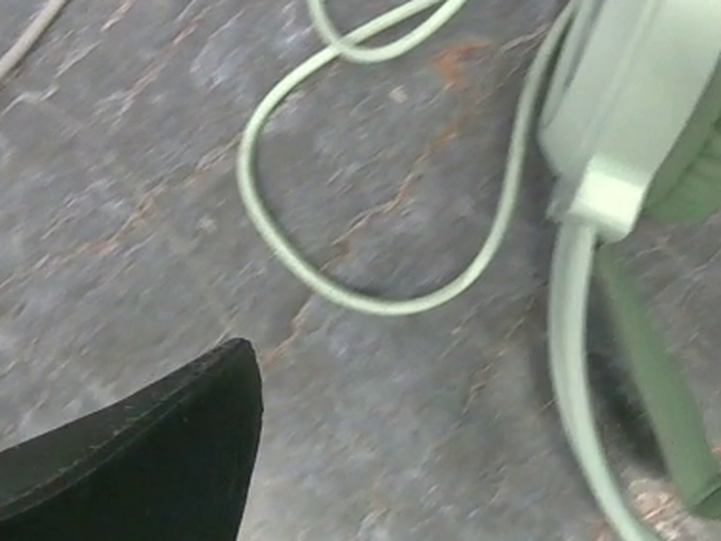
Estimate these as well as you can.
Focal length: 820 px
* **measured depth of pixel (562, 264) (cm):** 19.9
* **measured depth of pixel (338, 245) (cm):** 26.3
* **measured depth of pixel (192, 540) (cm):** 12.1
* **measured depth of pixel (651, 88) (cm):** 16.7
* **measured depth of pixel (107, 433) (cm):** 10.5
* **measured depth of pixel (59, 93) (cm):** 28.3
